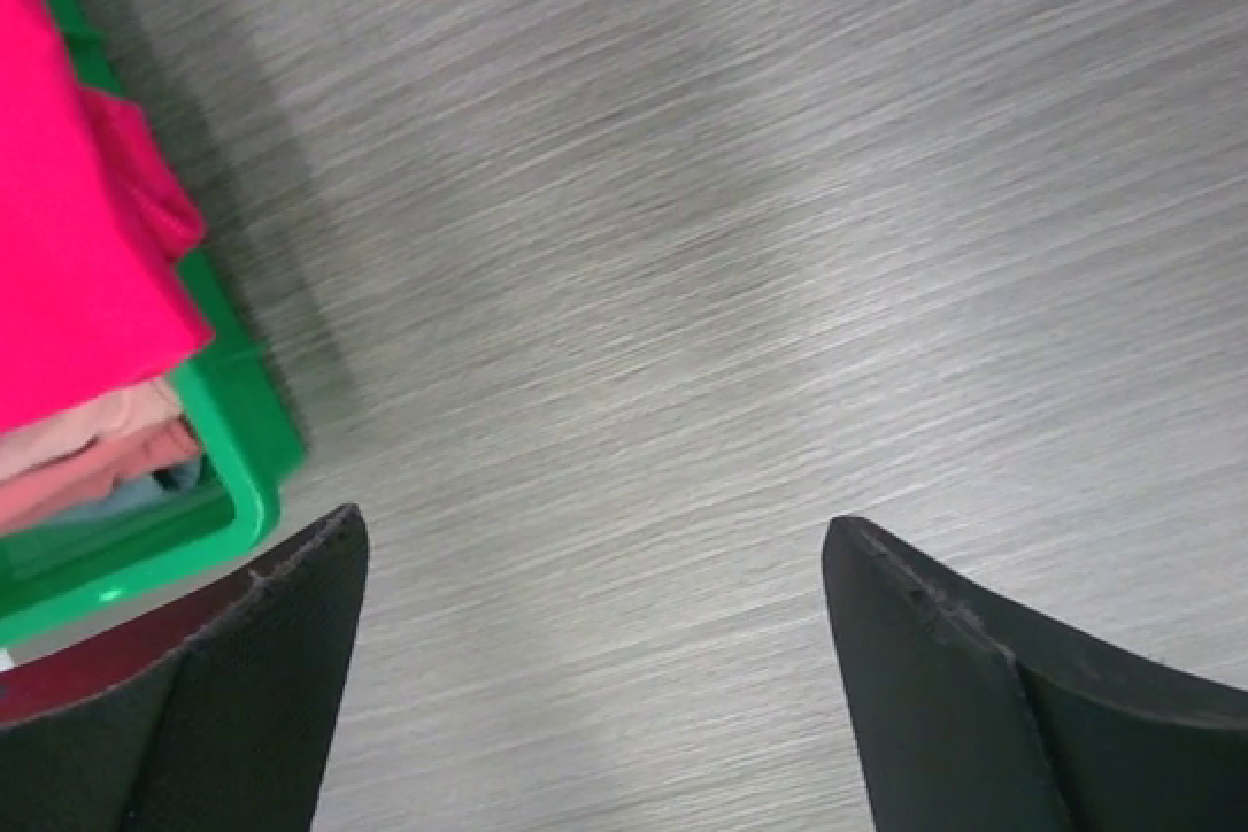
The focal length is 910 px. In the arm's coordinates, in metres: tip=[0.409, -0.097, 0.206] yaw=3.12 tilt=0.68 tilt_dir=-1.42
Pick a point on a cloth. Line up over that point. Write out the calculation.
Cloth: pixel (40, 219)
Going straight down, the gripper lands at: (680, 359)
Offset right in the image ≈ -0.189 m
Offset up in the image ≈ 0.051 m
Image right, in the arm's axes = (cos(yaw), sin(yaw)) = (cos(3.12), sin(3.12)) = (-1.000, 0.022)
Image up, in the arm's axes = (-sin(yaw), cos(yaw)) = (-0.022, -1.000)
Move = offset right × image right + offset up × image up = -0.189 × (-1.000, 0.022) + 0.051 × (-0.022, -1.000) = (0.188, -0.055) m
Goal = tip + move = (0.409, -0.097) + (0.188, -0.055) = (0.597, -0.152) m
Length of the move = √(0.188² + (-0.055)²) = 0.196 m
Lined up before the move (within 0.02 m)? 0.196 ≥ 0.02, so no
